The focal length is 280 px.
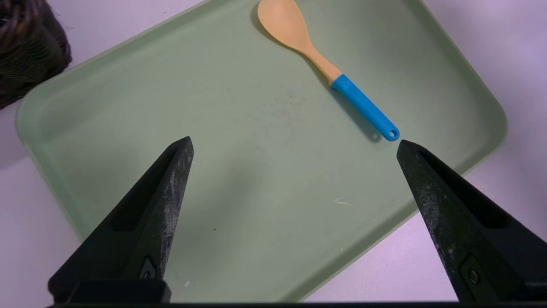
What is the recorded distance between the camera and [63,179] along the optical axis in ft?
0.751

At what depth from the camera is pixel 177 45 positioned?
0.257 metres

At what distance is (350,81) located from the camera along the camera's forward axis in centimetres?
25.2

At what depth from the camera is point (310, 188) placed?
248mm

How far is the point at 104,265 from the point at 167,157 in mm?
46

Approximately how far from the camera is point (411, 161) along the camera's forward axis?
109mm

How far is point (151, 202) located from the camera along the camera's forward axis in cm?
8.2

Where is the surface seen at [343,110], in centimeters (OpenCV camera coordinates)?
(6.7, -4.3, 26.3)

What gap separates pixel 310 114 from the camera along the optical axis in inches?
10.19

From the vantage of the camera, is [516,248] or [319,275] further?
[319,275]

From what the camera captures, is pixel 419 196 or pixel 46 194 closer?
pixel 419 196

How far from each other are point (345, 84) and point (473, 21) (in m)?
0.177

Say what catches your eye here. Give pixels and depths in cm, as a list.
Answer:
- spoon (328, 72): 25.5 cm
- green tray (127, 107): 24.3 cm

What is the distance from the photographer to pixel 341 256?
24.0cm

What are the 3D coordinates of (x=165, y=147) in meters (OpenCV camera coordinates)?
(-0.095, -0.007, 0.241)

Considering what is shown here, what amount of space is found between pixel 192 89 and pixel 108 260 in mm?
208

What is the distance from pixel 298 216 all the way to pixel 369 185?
72 millimetres

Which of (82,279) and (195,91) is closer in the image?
(82,279)
